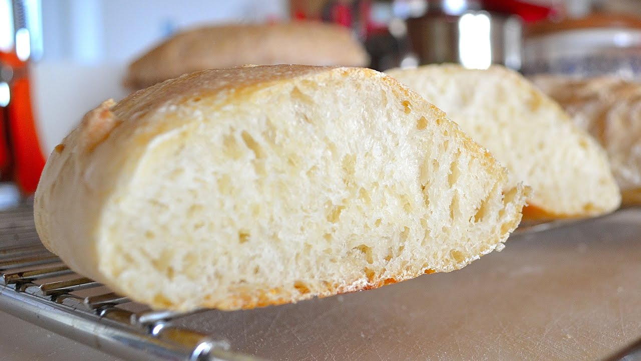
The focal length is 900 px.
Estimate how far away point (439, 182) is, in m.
0.242
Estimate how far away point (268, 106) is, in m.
0.211
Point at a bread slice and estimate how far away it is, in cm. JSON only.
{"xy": [269, 189], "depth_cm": 21.4}
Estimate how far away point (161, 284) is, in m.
0.200
